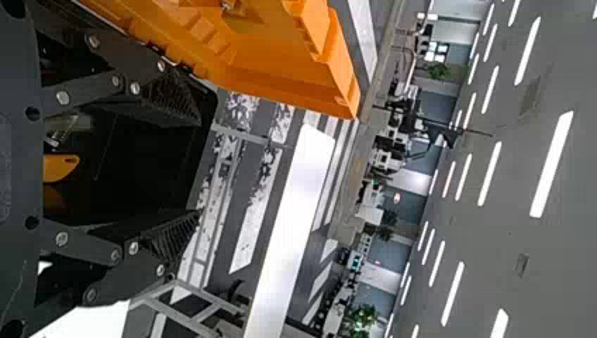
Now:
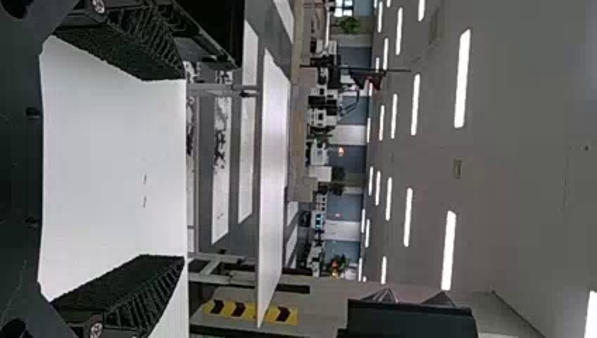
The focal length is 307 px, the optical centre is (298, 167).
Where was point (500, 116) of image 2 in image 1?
[592, 223]
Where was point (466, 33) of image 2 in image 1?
[567, 115]
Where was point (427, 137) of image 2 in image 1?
[495, 214]
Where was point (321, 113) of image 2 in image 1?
[385, 155]
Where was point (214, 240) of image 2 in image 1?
[233, 269]
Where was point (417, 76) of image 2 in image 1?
[498, 144]
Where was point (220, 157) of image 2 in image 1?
[260, 189]
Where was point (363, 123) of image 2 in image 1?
[430, 173]
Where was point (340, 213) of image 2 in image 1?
[380, 260]
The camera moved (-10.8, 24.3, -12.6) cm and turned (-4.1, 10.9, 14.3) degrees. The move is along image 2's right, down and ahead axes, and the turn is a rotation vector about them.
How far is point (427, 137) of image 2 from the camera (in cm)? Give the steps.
In image 1: (495, 214)
Lens distortion: small
Without the rotation = (495, 214) rotated by (4.1, -10.9, -14.3) degrees = (423, 150)
Parallax in y = 150 - 137 = 13 px
Pixels from centre = 150 - 167 = -17 px
Depth = (focal length × move down - pixels from centre × move ahead) / parallax = (307 × 24.3 - (-17) × (-12.6)) / 13 = (7460.1 - 214.2) / 13 = 7245.9 / 13 = 557.4 cm
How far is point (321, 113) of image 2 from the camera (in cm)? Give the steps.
In image 1: (385, 155)
Lens distortion: small
Without the rotation = (385, 155) rotated by (4.1, -10.9, -14.3) degrees = (317, 120)
Parallax in y = 120 - 113 = 7 px, too small to triangulate
Depth by eye ≈ 947.3 cm
